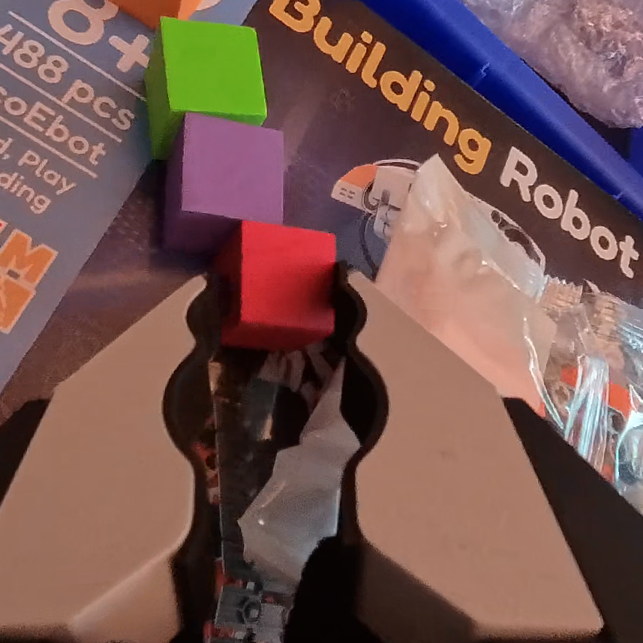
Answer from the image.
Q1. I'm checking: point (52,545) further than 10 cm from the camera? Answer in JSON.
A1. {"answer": false}

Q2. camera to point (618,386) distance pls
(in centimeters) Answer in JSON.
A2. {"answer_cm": 17.8}

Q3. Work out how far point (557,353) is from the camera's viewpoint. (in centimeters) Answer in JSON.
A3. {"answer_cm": 16.8}

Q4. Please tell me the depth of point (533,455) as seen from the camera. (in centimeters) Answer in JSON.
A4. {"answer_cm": 8.6}

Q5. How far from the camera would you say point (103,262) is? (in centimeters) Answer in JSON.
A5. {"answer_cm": 15.0}

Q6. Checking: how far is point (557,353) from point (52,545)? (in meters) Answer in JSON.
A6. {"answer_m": 0.139}

